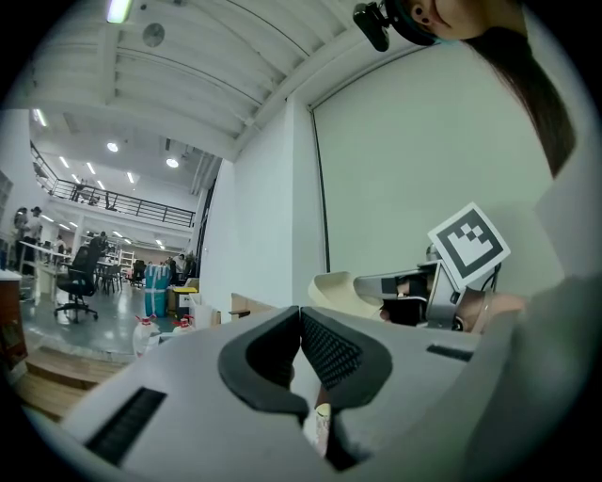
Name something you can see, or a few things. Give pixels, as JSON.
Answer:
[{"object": "shell", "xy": [342, 286]}]

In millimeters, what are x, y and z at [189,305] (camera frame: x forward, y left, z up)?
(1874, 1830, -1107)

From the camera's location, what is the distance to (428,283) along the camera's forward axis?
0.373ft

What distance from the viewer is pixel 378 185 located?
1.944ft

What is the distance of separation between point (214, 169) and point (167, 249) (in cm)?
412.0

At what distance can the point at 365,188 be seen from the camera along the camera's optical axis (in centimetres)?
63.8

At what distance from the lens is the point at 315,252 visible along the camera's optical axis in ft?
2.316

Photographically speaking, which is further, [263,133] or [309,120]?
[263,133]

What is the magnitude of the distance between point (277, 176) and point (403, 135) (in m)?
0.773

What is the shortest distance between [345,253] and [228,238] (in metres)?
1.142

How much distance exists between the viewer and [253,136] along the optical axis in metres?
1.521

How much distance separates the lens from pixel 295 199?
26.37 inches

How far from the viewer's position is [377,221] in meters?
0.573

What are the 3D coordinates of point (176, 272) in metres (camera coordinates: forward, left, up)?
(4.101, 4.466, -1.219)

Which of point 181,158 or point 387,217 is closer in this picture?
point 387,217

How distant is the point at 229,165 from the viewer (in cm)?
205.7

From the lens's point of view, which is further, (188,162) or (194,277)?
(188,162)

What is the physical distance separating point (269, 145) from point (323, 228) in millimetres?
931
